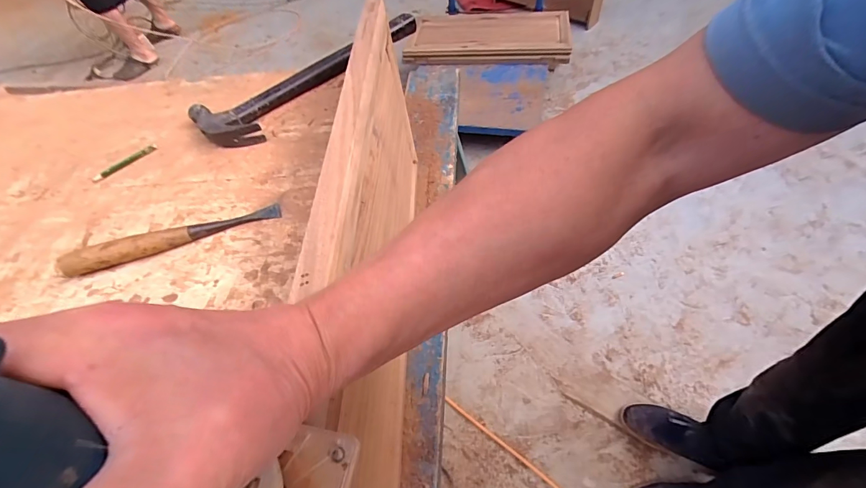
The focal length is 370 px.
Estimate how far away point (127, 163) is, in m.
0.55
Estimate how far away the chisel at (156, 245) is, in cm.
44.6
